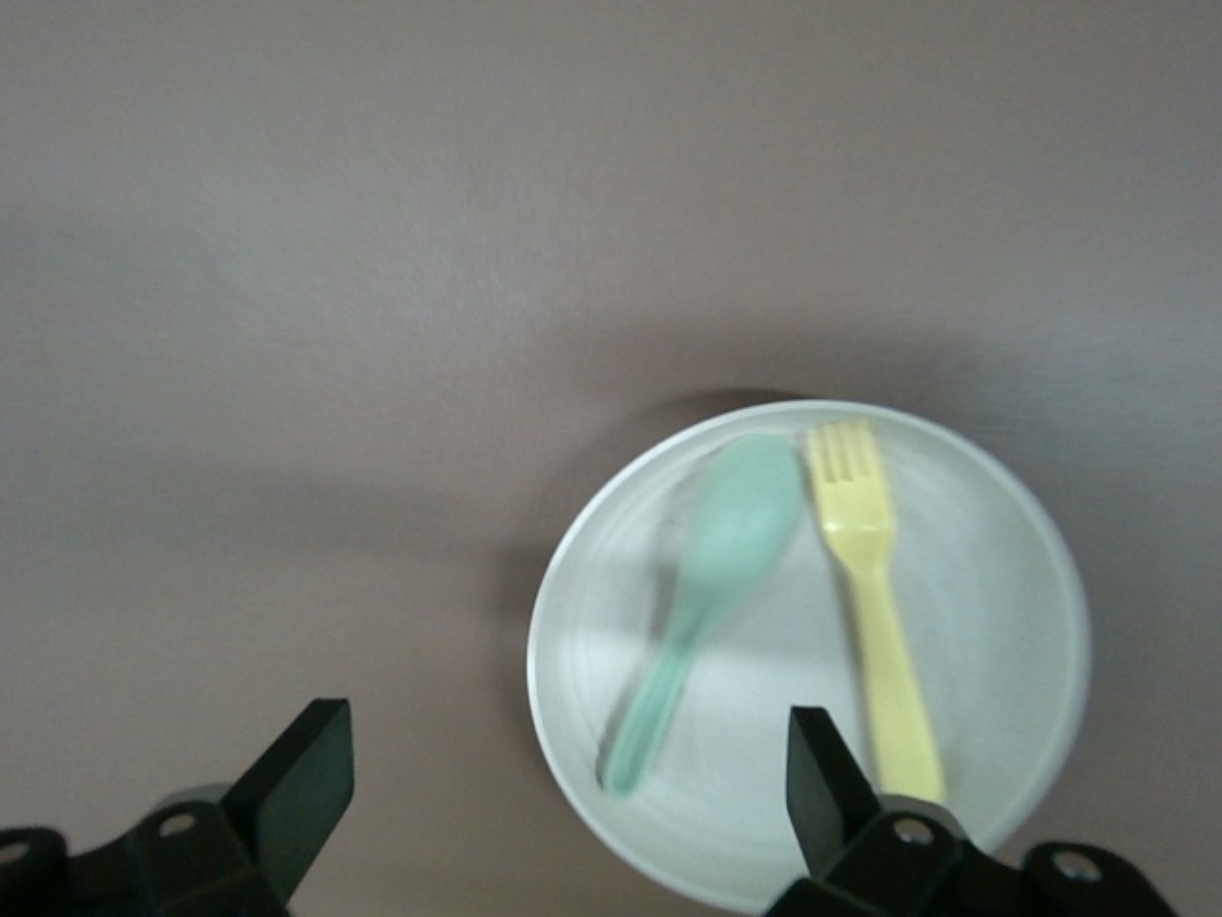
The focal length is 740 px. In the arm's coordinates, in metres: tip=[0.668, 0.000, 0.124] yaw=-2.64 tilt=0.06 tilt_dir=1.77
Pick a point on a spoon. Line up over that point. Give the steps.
Spoon: at (749, 497)
Spot straight below the gripper: (596, 581)
Gap right in the picture ≈ 0.057 m
Gap up in the picture ≈ 0.035 m
Picture right, in the arm's axes = (cos(yaw), sin(yaw)) = (cos(-2.64), sin(-2.64)) = (-0.877, -0.481)
Picture up, in the arm's axes = (-sin(yaw), cos(yaw)) = (0.481, -0.877)
Move = gap right × picture right + gap up × picture up = 0.057 × (-0.877, -0.481) + 0.035 × (0.481, -0.877) = (-0.033, -0.058) m
Target = tip + move = (0.668, 0.000) + (-0.033, -0.058) = (0.635, -0.058) m
Length of the move = √((-0.033)² + (-0.058)²) = 0.067 m
Lined up before moving (within 0.02 m)? 0.067 ≥ 0.02, so no
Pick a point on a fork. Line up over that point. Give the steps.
Fork: at (846, 463)
Spot straight below the gripper: (596, 581)
Gap right in the picture ≈ 0.094 m
Gap up in the picture ≈ 0.045 m
Picture right, in the arm's axes = (cos(yaw), sin(yaw)) = (cos(-2.64), sin(-2.64)) = (-0.877, -0.481)
Picture up, in the arm's axes = (-sin(yaw), cos(yaw)) = (0.481, -0.877)
Move = gap right × picture right + gap up × picture up = 0.094 × (-0.877, -0.481) + 0.045 × (0.481, -0.877) = (-0.061, -0.085) m
Target = tip + move = (0.668, 0.000) + (-0.061, -0.085) = (0.607, -0.085) m
Length of the move = √((-0.061)² + (-0.085)²) = 0.105 m
Lined up before moving (within 0.02 m)? 0.105 ≥ 0.02, so no
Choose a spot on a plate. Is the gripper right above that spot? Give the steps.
Plate: at (990, 602)
Spot straight below the gripper: (596, 581)
Gap right in the picture ≈ 0.152 m
Gap up in the picture ≈ -0.012 m
Picture right, in the arm's axes = (cos(yaw), sin(yaw)) = (cos(-2.64), sin(-2.64)) = (-0.877, -0.481)
Picture up, in the arm's axes = (-sin(yaw), cos(yaw)) = (0.481, -0.877)
Move = gap right × picture right + gap up × picture up = 0.152 × (-0.877, -0.481) + (-0.012) × (0.481, -0.877) = (-0.139, -0.063) m
Target = tip + move = (0.668, 0.000) + (-0.139, -0.063) = (0.529, -0.063) m
Length of the move = √((-0.139)² + (-0.063)²) = 0.153 m
Lined up (within 0.02 m)? 0.153 ≥ 0.02, so no
